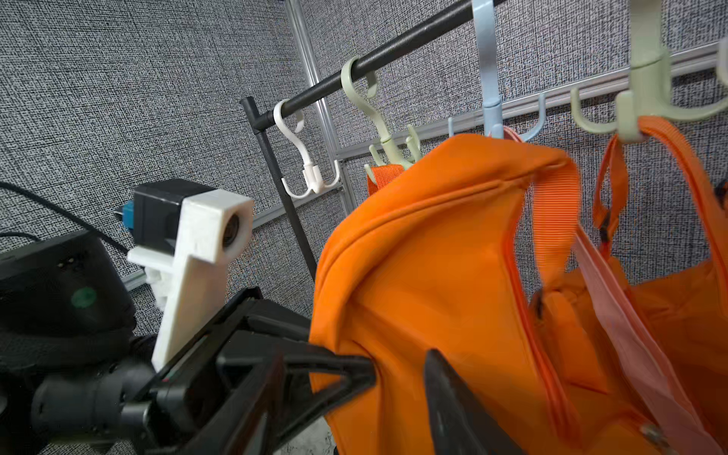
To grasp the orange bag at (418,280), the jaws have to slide right.
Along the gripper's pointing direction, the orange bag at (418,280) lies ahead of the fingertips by 4.5 cm.
